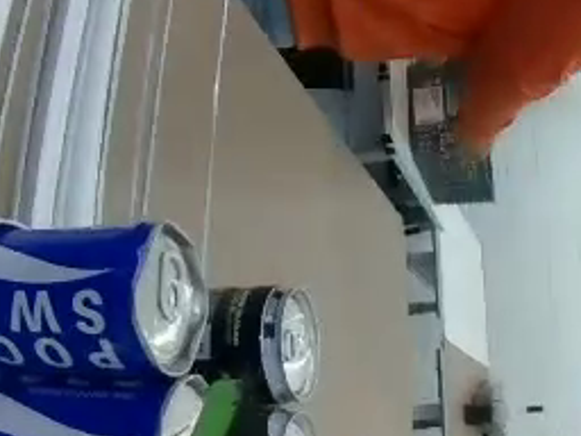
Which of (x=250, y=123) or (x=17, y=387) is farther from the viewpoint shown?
(x=250, y=123)

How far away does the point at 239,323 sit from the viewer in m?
0.367

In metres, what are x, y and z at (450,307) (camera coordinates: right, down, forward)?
(0.557, 0.322, 2.874)

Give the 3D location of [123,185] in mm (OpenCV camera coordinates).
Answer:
(-109, -20, 532)

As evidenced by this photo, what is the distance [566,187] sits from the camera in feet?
15.919

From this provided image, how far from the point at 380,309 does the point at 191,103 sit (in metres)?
0.587

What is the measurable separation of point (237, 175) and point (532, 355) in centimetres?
422.6

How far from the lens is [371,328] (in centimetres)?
108.8

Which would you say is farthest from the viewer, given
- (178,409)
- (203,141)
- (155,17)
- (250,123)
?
(250,123)

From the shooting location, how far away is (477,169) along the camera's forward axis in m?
1.612

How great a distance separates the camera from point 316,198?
929mm

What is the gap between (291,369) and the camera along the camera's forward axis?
37.5cm

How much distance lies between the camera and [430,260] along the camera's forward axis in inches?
110.94

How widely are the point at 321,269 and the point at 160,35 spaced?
400 millimetres

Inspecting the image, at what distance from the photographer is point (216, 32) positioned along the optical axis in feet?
2.272

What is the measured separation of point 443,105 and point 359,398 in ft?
2.410

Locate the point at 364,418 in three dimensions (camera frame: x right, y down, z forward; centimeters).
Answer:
(8.7, 25.5, 102.4)

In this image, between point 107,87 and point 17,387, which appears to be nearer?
point 17,387

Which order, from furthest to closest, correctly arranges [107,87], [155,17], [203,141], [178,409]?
[203,141]
[155,17]
[107,87]
[178,409]

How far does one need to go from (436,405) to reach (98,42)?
241.8 cm

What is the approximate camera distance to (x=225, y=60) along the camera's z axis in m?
0.712

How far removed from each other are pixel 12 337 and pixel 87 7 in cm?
27.4
